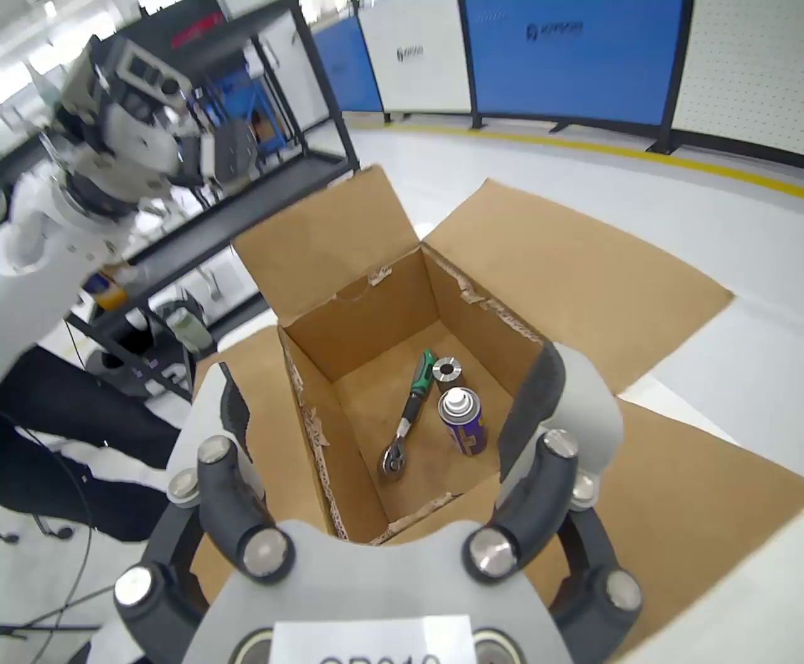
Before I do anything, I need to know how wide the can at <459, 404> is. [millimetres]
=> Around 36 mm, I'd say.
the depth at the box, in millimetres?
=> 314 mm, roughly.
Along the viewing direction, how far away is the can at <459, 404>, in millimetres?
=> The can at <459, 404> sits about 311 mm away.
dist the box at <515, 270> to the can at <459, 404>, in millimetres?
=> roughly 152 mm
